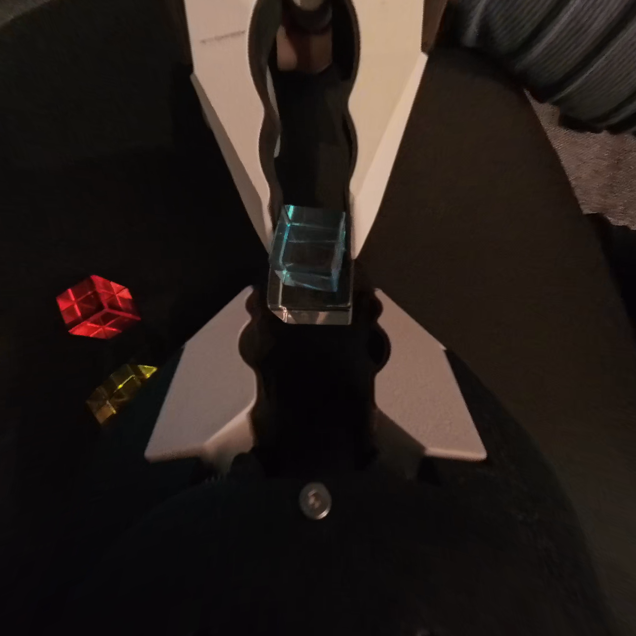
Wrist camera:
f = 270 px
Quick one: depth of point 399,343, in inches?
3.8 in
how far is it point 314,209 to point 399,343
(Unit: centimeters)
6.0 cm
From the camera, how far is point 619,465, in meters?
0.134 m
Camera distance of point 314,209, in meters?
0.103 m
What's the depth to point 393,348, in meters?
0.093 m
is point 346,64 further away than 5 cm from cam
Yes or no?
Yes
